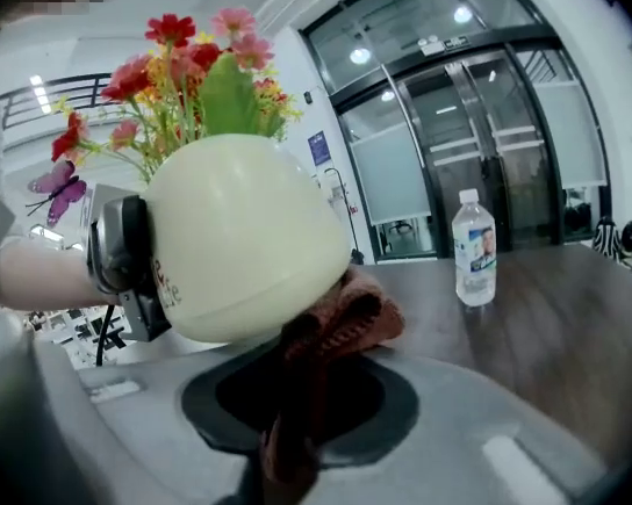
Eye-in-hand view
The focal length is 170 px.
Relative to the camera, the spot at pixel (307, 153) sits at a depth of 239.4 cm.
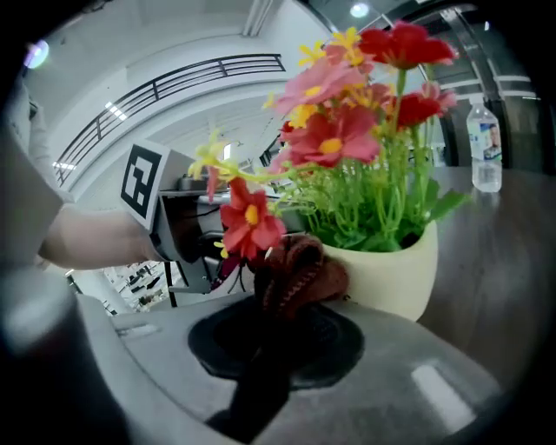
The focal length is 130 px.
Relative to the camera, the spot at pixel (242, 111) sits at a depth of 229.7 cm.
